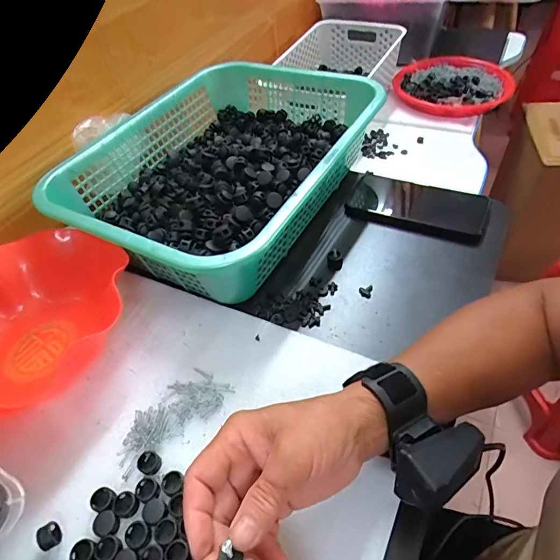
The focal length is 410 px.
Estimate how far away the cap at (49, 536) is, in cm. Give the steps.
Endpoints: (37, 543), (61, 529)
Actual size ~ 2.0 cm
Apparent size = sqrt((61 - 37)**2 + (543 - 529)**2) = 28 px
Distance = focal length * actual size / apparent size = 410 * 2.0 / 28 = 29.3 cm
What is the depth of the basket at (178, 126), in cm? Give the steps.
Endpoints: (338, 73), (214, 300)
Actual size ~ 33.4 cm
Apparent size = sqrt((338 - 214)**2 + (300 - 73)**2) = 259 px
Distance = focal length * actual size / apparent size = 410 * 33.4 / 259 = 52.9 cm
